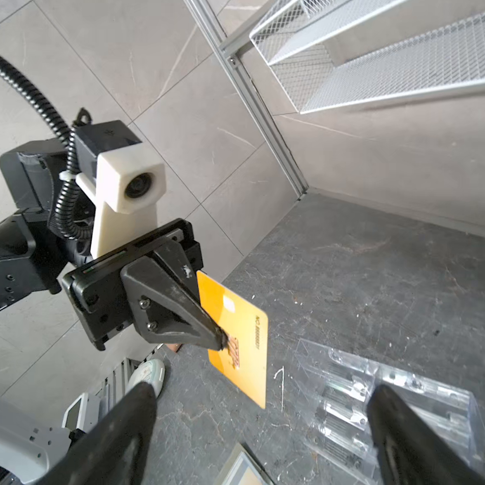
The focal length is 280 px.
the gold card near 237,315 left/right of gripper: left
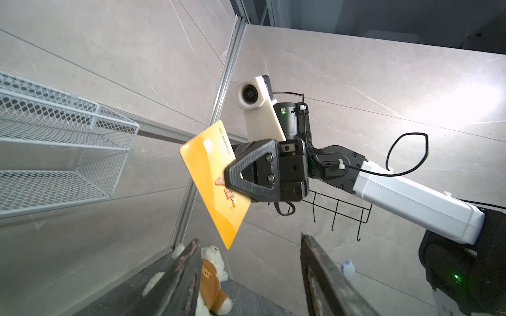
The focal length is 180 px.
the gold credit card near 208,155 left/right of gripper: left
